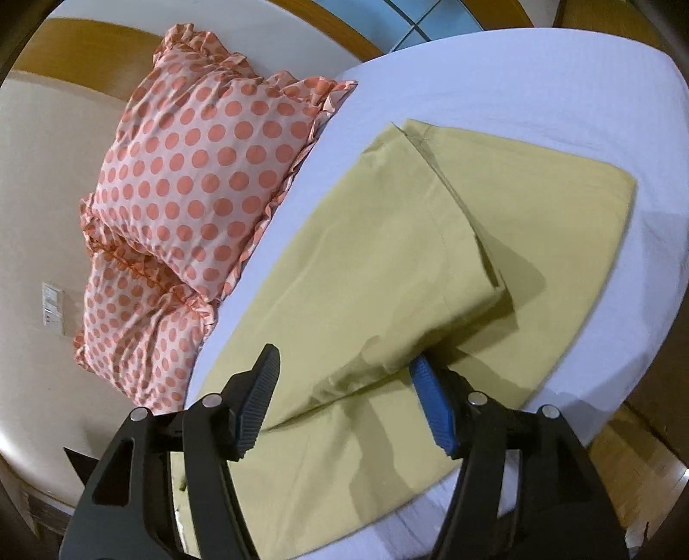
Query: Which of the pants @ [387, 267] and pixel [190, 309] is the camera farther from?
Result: Pixel [190, 309] is deeper.
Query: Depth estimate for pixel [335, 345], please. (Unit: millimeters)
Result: It's 158 millimeters away.
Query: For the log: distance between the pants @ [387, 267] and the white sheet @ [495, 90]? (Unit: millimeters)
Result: Straight line: 146 millimeters.
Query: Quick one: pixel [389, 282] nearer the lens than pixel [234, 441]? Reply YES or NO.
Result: NO
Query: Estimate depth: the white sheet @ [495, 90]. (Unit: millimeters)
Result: About 124 millimeters.
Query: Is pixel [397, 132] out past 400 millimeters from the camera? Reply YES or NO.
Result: NO
